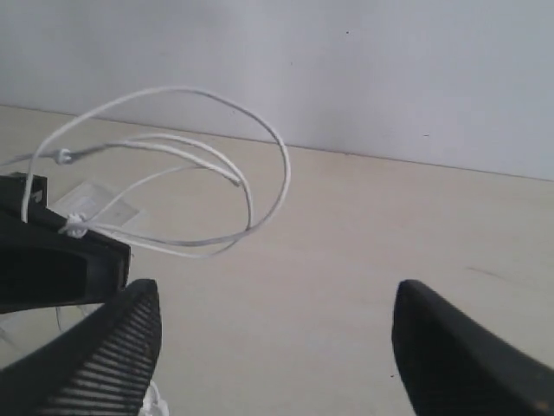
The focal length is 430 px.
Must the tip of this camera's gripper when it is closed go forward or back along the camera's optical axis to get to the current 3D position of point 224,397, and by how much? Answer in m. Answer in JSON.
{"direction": "forward", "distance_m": 0.260}

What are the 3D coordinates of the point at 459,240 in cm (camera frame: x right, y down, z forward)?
(19.7, 5.4, 46.3)

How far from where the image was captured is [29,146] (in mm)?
661

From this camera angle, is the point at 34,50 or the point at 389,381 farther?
the point at 34,50

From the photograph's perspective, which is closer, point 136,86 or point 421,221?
point 421,221

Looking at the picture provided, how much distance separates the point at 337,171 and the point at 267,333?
0.778 feet

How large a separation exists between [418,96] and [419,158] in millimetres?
96

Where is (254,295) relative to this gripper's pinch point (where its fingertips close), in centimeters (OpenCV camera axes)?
(-2.3, 7.8, 32.7)

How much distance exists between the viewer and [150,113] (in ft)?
2.141

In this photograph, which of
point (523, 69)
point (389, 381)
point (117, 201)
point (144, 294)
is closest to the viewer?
point (144, 294)

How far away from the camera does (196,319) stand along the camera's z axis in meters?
0.437

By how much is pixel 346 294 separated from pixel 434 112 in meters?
0.229

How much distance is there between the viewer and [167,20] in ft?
1.681

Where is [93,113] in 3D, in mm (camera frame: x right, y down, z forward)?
(-293, -123, 687)

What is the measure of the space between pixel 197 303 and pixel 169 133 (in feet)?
1.006

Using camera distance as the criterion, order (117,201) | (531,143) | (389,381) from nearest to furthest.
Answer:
(389,381)
(531,143)
(117,201)

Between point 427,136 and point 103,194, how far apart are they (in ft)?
1.378

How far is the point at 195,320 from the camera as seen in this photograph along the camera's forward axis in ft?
1.430

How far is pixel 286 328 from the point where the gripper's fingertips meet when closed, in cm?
31.5

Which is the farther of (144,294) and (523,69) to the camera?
(523,69)

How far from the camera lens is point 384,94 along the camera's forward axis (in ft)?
1.616

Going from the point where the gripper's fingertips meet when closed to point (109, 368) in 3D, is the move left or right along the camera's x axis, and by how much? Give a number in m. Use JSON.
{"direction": "left", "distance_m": 0.033}

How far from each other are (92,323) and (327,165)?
49.8 centimetres

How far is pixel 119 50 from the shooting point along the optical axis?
1.887 ft

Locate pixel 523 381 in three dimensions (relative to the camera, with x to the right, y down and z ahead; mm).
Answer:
(41, 31, 71)

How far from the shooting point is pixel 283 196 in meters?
0.538

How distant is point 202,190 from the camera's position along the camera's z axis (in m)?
0.567
